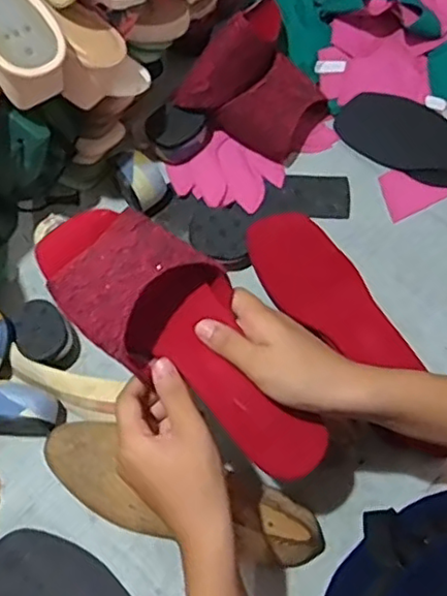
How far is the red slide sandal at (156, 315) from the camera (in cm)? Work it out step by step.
Opposite edges: (49, 234), (329, 444)
Actual size ≈ 23.8 cm
Apparent size = sqrt((329 - 49)^2 + (444 - 234)^2) = 350 px
Focal length ≈ 650 px
Distance = focal length * actual size / apparent size = 650 * 23.8 / 350 = 44.2 cm
